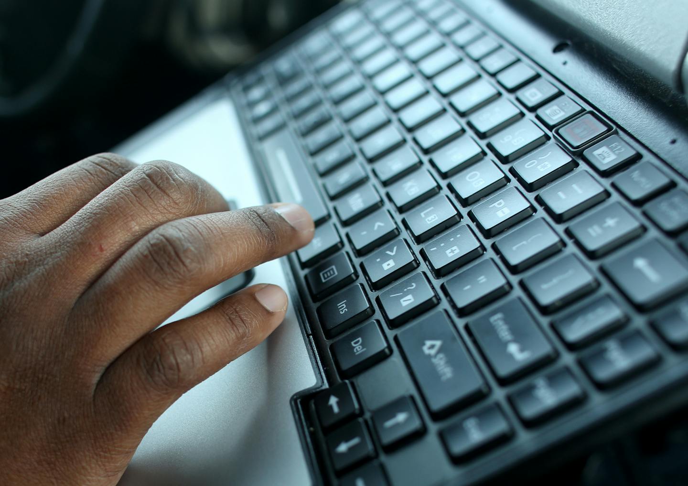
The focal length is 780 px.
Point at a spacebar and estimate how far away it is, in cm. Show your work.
Position in the image: (292, 176)
Edge pixels: (270, 137), (320, 222)
Size in pixels = sqrt((320 - 270)^2 + (222 - 137)^2) = 99 px
Actual size: about 3.4 cm
Depth = focal length * actual size / size in pixels = 780 * 3.4 / 99 = 26.8 cm
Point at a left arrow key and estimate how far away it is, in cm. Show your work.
Position in the image: (350, 445)
Edge pixels: (334, 469), (364, 423)
Size in pixels = sqrt((364 - 334)^2 + (469 - 423)^2) = 55 px
Actual size: about 1.3 cm
Depth = focal length * actual size / size in pixels = 780 * 1.3 / 55 = 18.4 cm
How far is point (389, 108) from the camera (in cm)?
26.6
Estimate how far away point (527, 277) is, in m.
0.19
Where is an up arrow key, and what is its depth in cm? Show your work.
Position in the image: (336, 405)
Edge pixels: (320, 419), (353, 391)
Size in pixels = sqrt((353 - 320)^2 + (419 - 391)^2) = 43 px
Actual size: about 1.1 cm
Depth = focal length * actual size / size in pixels = 780 * 1.1 / 43 = 20.0 cm
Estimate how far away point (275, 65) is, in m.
0.33
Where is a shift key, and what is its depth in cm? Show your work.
Position in the image: (441, 365)
Edge pixels: (417, 322), (461, 406)
Size in pixels = sqrt((461 - 417)^2 + (406 - 322)^2) = 95 px
Actual size: about 2.3 cm
Depth = focal length * actual size / size in pixels = 780 * 2.3 / 95 = 18.9 cm
